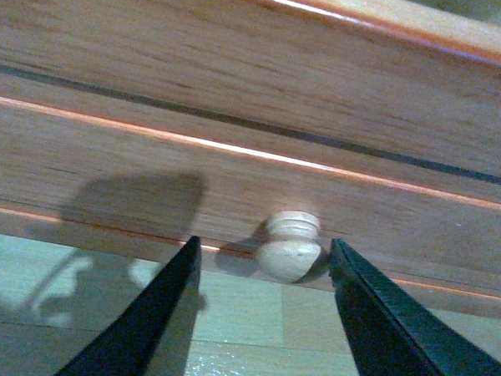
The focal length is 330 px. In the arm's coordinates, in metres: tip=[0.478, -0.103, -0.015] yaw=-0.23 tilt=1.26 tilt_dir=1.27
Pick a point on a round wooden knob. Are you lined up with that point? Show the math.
Round wooden knob: at (291, 249)
Spot straight below the gripper: (262, 250)
Offset right in the picture: about 0.004 m
Offset up in the picture: about -0.005 m
Picture right, in the arm's axes = (cos(yaw), sin(yaw)) = (cos(-0.23), sin(-0.23)) = (0.974, -0.228)
Picture up, in the arm's axes = (-sin(yaw), cos(yaw)) = (0.228, 0.974)
Move = offset right * picture right + offset up * picture up = 0.004 * (0.974, -0.228) + (-0.005) * (0.228, 0.974) = (0.003, -0.006) m
Goal = tip + move = (0.478, -0.103) + (0.003, -0.006) = (0.481, -0.109) m
Distance to move = sqrt(0.003^2 + (-0.006)^2) = 0.007 m
Lined up (within 0.02 m)? 0.007 < 0.02, so yes
